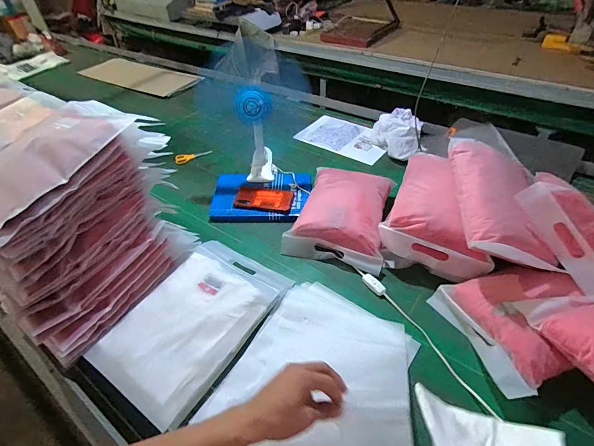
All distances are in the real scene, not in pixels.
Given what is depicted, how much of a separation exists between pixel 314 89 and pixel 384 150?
1245mm

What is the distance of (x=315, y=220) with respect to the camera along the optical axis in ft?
2.664

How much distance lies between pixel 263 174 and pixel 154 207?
1.241ft

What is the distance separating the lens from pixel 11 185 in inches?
23.61

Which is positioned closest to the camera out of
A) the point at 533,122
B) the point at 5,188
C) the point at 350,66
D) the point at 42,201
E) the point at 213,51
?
the point at 42,201

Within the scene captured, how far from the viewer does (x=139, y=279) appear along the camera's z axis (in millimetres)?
703

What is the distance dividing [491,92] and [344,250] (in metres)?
1.401

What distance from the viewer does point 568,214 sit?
0.628m

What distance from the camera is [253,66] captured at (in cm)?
223.2

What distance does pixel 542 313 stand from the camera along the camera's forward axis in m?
0.583

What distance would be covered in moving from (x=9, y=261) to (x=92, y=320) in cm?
18.0

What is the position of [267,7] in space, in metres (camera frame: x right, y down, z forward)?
(-0.205, -1.504, 2.317)

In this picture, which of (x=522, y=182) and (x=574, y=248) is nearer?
(x=574, y=248)

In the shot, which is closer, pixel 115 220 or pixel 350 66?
pixel 115 220

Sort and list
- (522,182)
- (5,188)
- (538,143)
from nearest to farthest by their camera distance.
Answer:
(5,188) < (522,182) < (538,143)

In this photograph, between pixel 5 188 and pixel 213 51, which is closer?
pixel 5 188

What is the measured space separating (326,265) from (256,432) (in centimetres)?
46.5

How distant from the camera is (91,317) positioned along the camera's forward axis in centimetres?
64.1

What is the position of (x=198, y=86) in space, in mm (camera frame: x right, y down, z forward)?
(-492, -684, 1652)

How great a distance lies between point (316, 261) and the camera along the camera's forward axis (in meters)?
0.811

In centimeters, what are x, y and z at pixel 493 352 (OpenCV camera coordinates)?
(34.5, 22.8, 59.9)

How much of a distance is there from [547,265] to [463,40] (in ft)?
5.922

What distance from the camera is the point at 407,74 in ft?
6.195
